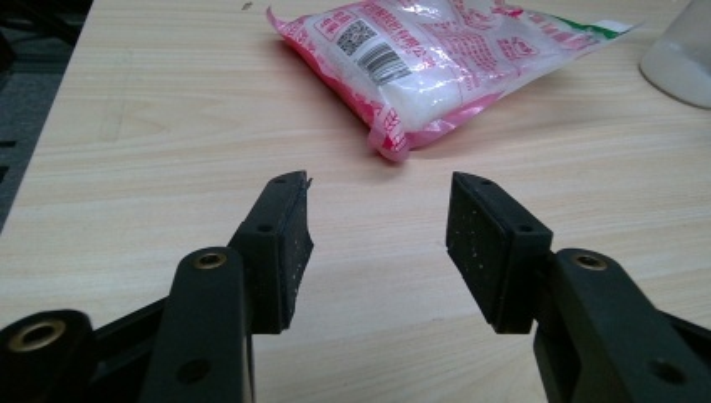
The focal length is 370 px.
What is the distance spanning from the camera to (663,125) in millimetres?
281

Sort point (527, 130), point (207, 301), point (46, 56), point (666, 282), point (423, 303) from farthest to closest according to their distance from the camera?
point (46, 56), point (527, 130), point (666, 282), point (423, 303), point (207, 301)

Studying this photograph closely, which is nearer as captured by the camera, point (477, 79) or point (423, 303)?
point (423, 303)

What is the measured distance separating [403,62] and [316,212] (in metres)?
0.098

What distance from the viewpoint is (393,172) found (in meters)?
0.210

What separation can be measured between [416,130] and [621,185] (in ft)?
0.463

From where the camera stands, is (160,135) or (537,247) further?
(160,135)

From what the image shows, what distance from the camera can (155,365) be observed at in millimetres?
49

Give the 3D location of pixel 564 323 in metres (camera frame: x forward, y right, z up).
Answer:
(0.065, 0.038, -0.022)

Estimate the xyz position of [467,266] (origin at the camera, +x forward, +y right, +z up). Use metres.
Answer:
(0.100, 0.031, -0.018)

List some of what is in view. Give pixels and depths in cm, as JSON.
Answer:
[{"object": "jar", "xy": [683, 57], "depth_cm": 29.1}]

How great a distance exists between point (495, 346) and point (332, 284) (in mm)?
76

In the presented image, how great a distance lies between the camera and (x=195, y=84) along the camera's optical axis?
231mm

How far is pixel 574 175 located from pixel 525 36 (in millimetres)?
103

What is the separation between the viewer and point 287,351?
14.4 centimetres

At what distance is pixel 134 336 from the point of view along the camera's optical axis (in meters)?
0.066

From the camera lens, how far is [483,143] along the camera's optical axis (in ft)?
0.775

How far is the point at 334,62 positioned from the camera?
22.5 centimetres
